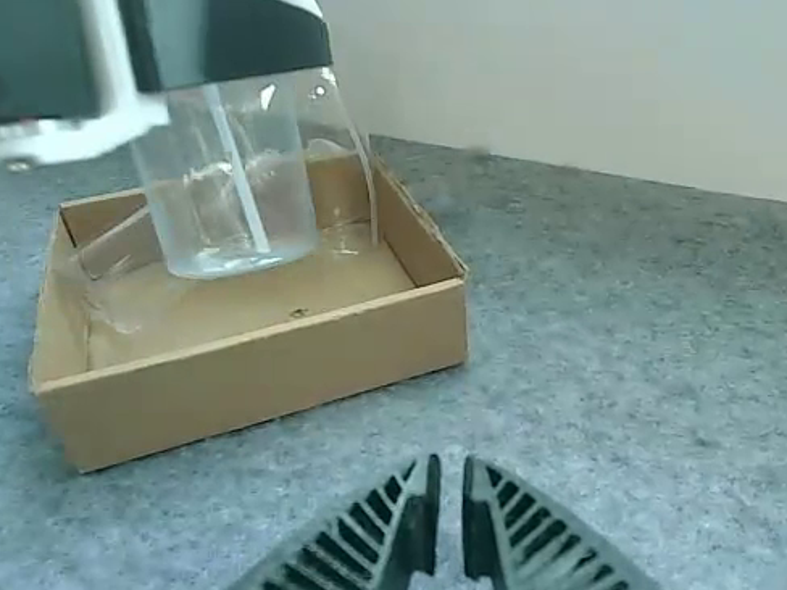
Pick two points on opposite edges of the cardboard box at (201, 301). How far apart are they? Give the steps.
Actual span: about 15.6 cm
Edge pixels: (33, 350), (439, 233)
Span in pixels = sqrt((439 - 33)^2 + (350 - 233)^2) = 423 px
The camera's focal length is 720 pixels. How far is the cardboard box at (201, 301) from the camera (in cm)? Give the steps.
Distance from the camera = focal length * actual span / span in pixels = 720 * 15.6 / 423 = 26.6 cm
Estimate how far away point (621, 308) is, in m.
0.336
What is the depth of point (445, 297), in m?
0.278
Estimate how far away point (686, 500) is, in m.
0.247
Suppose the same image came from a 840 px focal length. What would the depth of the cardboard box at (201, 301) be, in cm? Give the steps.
Distance from the camera = focal length * actual span / span in pixels = 840 * 15.6 / 423 = 31.0 cm
